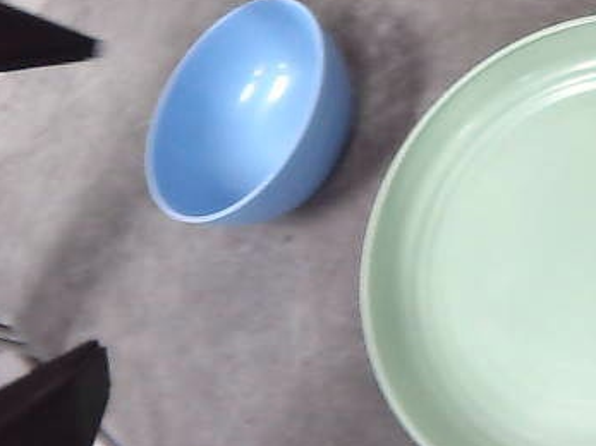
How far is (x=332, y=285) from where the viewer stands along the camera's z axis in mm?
405

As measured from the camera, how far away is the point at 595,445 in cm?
28.3

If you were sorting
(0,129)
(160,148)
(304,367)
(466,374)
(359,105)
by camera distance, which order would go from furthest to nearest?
1. (0,129)
2. (160,148)
3. (359,105)
4. (304,367)
5. (466,374)

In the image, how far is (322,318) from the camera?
1.318 ft

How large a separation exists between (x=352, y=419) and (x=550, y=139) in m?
0.159

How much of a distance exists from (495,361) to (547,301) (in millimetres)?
33

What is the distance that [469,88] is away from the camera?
0.349 m

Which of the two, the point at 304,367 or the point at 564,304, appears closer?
the point at 564,304

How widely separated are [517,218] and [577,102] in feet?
0.193

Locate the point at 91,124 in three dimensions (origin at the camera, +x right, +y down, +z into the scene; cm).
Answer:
(-16.4, -8.0, 64.6)

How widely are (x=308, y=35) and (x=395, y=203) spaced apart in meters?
0.129

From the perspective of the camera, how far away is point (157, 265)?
51.8 centimetres

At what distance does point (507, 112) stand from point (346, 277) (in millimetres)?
119

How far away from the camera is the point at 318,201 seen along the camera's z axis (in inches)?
17.09

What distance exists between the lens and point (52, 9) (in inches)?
30.83

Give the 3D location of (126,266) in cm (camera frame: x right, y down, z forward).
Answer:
(-11.4, 2.9, 54.1)

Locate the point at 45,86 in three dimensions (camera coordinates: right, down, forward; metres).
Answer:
(-0.227, -0.125, 0.731)

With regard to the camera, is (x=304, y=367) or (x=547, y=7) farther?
(x=304, y=367)

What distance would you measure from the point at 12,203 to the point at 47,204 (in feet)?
0.191

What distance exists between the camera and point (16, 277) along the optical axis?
25.09 inches

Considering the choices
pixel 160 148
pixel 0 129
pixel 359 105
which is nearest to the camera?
pixel 359 105

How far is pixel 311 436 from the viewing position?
38.0cm

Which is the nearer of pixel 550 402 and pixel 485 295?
pixel 550 402
